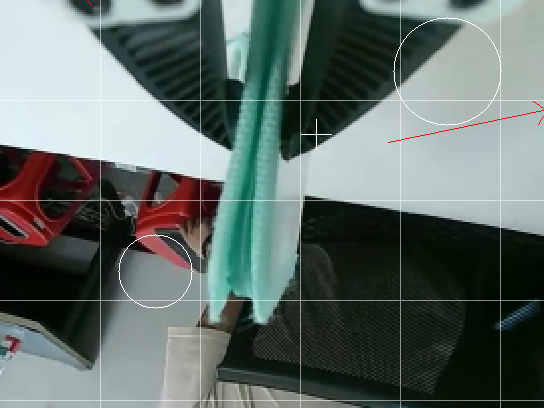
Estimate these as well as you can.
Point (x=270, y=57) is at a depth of 0.13 m.
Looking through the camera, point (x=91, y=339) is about 2.24 m away.
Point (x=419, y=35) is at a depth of 0.09 m.
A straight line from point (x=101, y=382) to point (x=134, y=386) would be 0.17 m long.
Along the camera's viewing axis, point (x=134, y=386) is 2.12 m out.
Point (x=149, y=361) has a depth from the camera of 2.18 m.
